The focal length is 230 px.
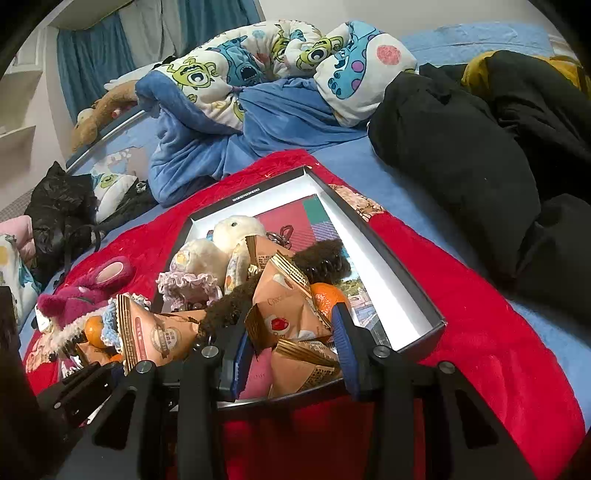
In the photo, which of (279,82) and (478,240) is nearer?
(478,240)

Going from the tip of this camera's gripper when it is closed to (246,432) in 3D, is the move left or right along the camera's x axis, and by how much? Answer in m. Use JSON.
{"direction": "left", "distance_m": 0.031}

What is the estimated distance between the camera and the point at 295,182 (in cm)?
35.0

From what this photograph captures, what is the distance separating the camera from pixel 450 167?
0.478ft

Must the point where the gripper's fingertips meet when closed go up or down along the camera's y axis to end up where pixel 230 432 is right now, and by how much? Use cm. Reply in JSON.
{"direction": "down", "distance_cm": 8.2}

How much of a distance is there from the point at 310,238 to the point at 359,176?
0.685ft

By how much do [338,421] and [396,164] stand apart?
355 mm

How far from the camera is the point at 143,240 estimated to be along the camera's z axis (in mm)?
477

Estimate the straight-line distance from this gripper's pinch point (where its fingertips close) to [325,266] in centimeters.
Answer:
4.9

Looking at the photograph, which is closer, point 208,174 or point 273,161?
point 273,161

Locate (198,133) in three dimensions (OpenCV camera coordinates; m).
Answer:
(-0.333, -0.406, 0.662)

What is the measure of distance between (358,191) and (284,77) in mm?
825

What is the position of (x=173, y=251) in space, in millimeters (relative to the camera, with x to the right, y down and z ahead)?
(-158, 2, 268)

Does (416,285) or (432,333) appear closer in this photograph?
(432,333)

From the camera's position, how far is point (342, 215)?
0.776 feet

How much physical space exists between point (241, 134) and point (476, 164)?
72.7 centimetres

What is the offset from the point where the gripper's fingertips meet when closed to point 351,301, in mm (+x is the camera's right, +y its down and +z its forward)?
(41, 1, 32)

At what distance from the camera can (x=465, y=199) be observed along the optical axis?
0.135 meters

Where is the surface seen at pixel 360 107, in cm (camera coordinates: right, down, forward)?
(20.3, -43.9, 57.6)

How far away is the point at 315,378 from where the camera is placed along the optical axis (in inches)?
3.86

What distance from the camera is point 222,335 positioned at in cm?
8.8

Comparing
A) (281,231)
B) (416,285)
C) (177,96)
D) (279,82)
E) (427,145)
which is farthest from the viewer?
(279,82)

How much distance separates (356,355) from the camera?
0.076m

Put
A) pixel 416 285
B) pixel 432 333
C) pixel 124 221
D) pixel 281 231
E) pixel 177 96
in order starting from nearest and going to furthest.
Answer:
pixel 432 333 → pixel 416 285 → pixel 281 231 → pixel 177 96 → pixel 124 221

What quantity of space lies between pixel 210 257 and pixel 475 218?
8.40 inches

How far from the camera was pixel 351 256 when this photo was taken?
19.9 cm

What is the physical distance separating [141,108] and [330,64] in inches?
30.28
